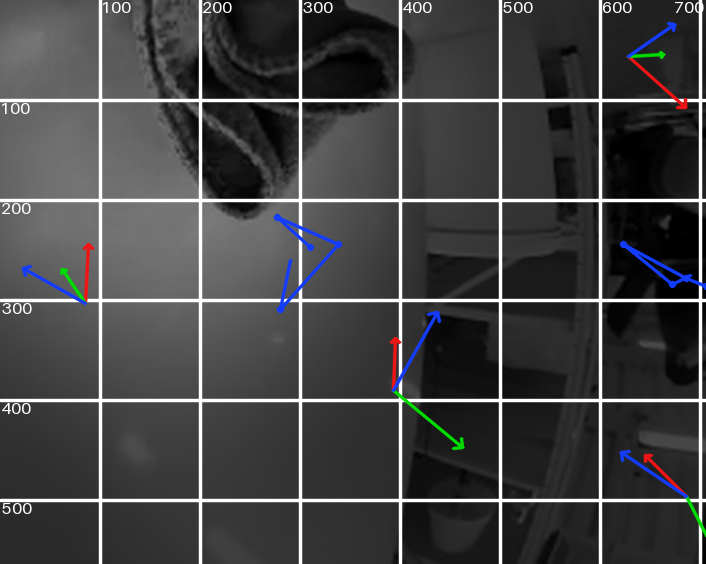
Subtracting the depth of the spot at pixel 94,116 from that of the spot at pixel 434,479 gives 1.579 m.
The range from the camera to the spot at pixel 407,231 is 0.228 m.
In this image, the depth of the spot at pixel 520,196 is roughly 0.730 m.
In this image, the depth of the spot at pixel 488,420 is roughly 1.355 m.
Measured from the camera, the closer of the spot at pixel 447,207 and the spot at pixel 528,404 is the spot at pixel 447,207.
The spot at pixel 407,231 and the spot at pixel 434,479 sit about 1.677 m from each other.
